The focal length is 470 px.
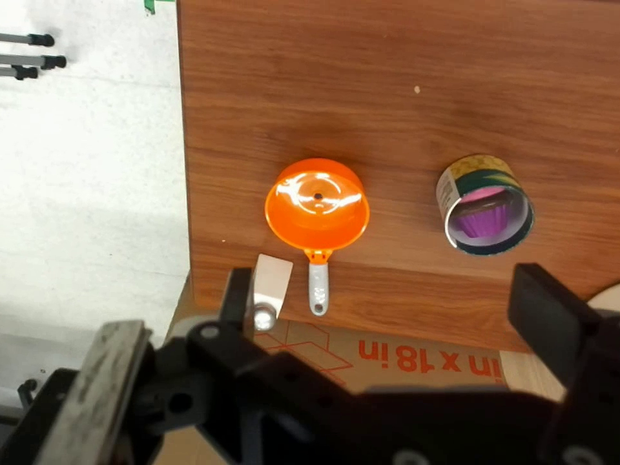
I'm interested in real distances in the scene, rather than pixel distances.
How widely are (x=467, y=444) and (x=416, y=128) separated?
34.0cm

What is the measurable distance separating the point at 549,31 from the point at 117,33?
101.3 cm

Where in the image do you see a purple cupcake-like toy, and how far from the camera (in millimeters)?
(485, 223), 381 millimeters

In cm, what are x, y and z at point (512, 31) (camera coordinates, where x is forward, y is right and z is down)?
(34.8, 14.7, -14.6)

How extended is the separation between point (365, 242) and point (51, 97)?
1070mm

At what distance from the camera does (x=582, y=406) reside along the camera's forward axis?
0.083 metres

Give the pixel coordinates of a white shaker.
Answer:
[274,274]

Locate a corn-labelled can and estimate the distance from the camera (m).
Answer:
[484, 166], 0.383 m

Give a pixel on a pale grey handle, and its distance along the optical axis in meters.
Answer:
(318, 288), 0.449 meters

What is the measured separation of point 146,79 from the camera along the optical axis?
113.6cm

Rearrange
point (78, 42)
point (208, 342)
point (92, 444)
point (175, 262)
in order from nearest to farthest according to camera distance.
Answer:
1. point (92, 444)
2. point (208, 342)
3. point (78, 42)
4. point (175, 262)

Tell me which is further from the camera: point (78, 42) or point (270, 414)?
point (78, 42)

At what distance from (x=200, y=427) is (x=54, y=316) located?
175.1 centimetres

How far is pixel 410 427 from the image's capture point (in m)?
0.083

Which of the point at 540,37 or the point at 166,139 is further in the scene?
the point at 166,139

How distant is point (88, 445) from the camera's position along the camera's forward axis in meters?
0.079

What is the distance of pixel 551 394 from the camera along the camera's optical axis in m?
0.525

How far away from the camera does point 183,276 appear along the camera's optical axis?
1.476 meters

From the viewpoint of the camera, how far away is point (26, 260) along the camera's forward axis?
1.491 metres

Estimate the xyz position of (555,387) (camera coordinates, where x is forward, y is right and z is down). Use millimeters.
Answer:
(530, 270, 172)

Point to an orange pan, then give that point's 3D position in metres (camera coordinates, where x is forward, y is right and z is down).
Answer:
[317,226], at (0.442, 0.007, -0.006)

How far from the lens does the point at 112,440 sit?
8.1 cm
